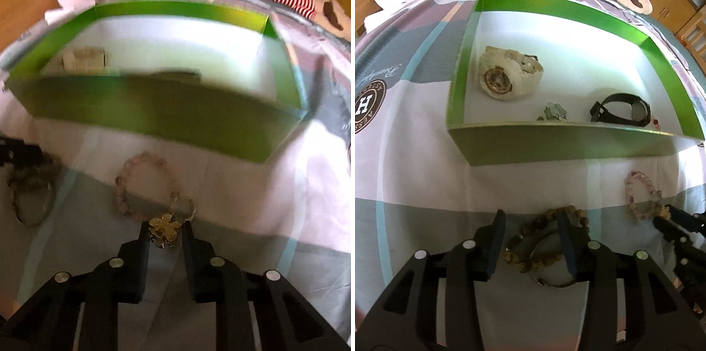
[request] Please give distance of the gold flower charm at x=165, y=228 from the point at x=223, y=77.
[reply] The distance is about 18.4 cm.
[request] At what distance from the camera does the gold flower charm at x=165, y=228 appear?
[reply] Roughly 12.0 cm from the viewpoint.
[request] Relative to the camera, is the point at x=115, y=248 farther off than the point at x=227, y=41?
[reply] No.
